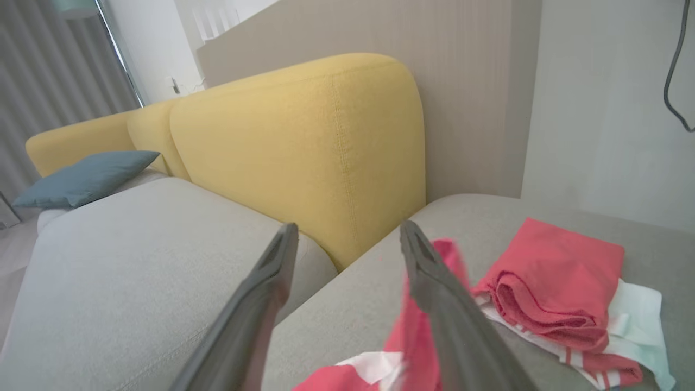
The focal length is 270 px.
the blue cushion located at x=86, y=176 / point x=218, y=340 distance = 156.5 centimetres
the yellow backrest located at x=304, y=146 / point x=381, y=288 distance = 31.2 centimetres
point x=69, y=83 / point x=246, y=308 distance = 362.5 centimetres
